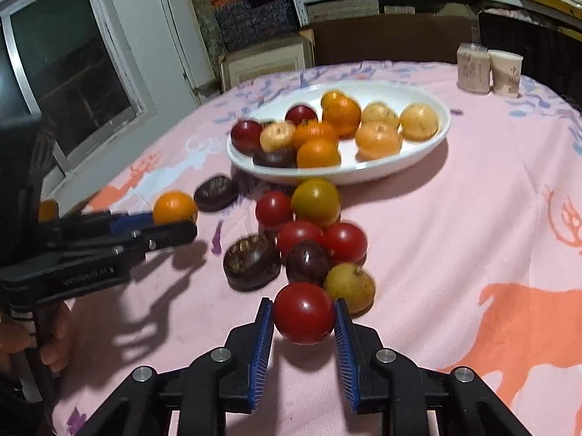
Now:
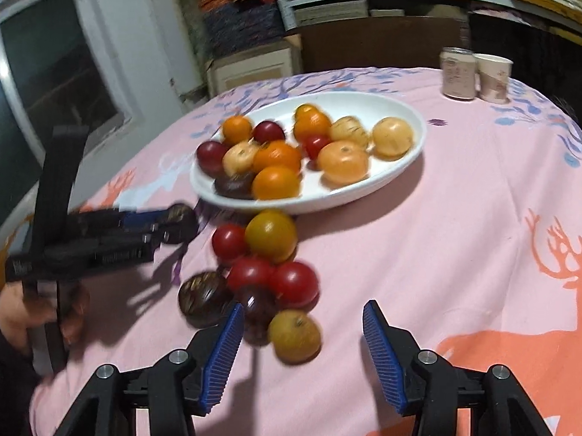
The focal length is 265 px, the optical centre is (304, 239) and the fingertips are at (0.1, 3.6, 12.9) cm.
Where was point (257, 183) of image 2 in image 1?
[302, 154]
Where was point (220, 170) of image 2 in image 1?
[257, 147]
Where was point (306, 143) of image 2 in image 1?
[337, 126]
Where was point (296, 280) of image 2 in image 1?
[348, 237]
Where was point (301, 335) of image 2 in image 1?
[361, 284]
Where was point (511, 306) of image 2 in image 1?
[536, 265]
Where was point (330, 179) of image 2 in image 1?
[365, 156]
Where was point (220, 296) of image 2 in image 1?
[270, 257]
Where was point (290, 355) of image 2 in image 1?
[349, 304]
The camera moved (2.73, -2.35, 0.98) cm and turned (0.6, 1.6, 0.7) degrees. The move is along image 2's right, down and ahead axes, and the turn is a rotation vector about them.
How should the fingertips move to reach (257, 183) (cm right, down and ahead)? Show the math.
Same point in image 1: (302, 154)
Lens distortion: small
With the camera's turn undone = (302, 154) rotated by (-0.6, -1.6, -0.7) degrees = (294, 157)
Parallax in x = 294 - 257 = 37 px
Pixels from centre = 294 - 304 = -10 px
Depth = (focal length · move right - pixels from centre · move ahead) / parallax = (265 · 2.73 - (-10) · 0.98) / 37 = (723.45 - (-9.8)) / 37 = 733.25 / 37 = 19.8 cm
Right of the camera = (x - centre x) · depth / focal length = (257 - 304) · 19.8 / 265 = -3.5 cm
Down from the camera = (y - centre y) · depth / focal length = (183 - 239) · 19.8 / 265 = -4.2 cm
From the fingertips = (right, down, depth) - fingertips = (-3.5, -4.2, 19.8) - (0.1, 3.6, 12.9) = (-3.6, -7.8, 6.9) cm
Between the fingers? no
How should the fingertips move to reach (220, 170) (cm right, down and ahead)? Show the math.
Same point in image 1: (257, 147)
Lens distortion: too large to triangulate
Depth by eye ≈ 26.6 cm
Right of the camera ≈ -9.0 cm
Down from the camera ≈ -7.4 cm
From the fingertips = (right, down, depth) - fingertips = (-9.0, -7.4, 26.6) - (0.1, 3.6, 12.9) = (-9.1, -11.0, 13.7) cm
Between the fingers? no
